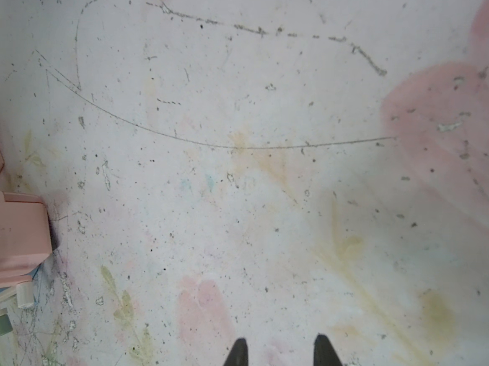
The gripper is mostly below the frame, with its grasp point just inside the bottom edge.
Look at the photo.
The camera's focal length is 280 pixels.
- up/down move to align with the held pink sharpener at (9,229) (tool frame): Down: 5.1 centimetres.
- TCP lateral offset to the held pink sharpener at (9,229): Left: 24.0 centimetres.
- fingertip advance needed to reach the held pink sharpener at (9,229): 14.6 centimetres.
